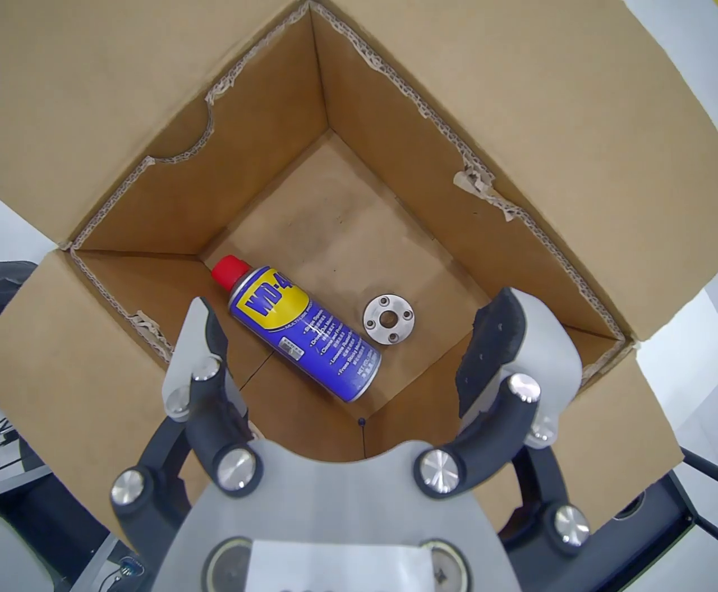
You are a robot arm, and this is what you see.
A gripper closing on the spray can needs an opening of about 6cm.
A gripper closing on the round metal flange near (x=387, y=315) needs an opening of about 6cm.
